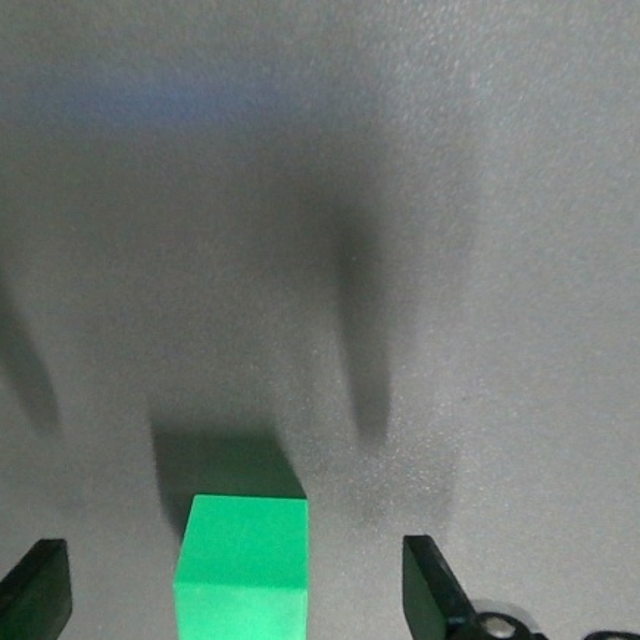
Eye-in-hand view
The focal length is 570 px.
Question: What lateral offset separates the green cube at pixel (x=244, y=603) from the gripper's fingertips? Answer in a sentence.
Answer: That's 0.3 cm to the right.

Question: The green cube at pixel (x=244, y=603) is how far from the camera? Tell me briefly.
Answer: 14.7 cm.

